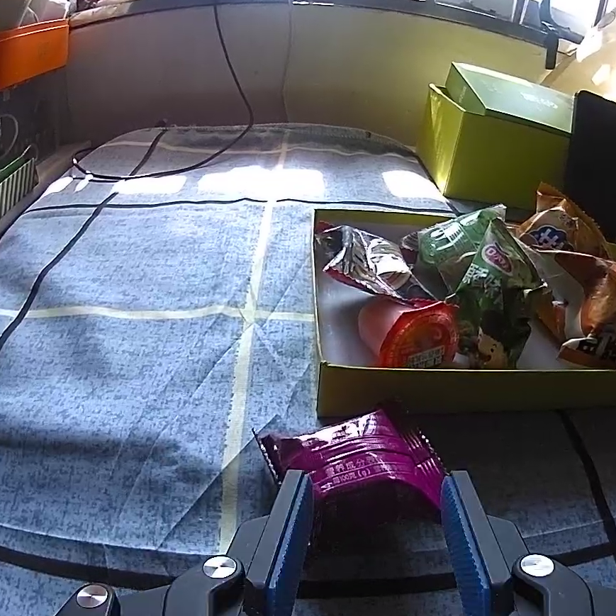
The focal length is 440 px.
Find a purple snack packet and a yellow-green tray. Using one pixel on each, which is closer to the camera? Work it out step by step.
Purple snack packet: at (369, 468), depth ≈ 14.6 cm
Yellow-green tray: at (518, 388), depth ≈ 20.2 cm
Compare the depths: 14.6 < 20.2
Closer to the camera: purple snack packet
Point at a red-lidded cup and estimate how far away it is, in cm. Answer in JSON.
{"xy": [420, 337], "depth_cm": 19.9}
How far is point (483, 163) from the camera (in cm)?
39.2
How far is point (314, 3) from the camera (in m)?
0.440
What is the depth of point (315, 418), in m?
0.197
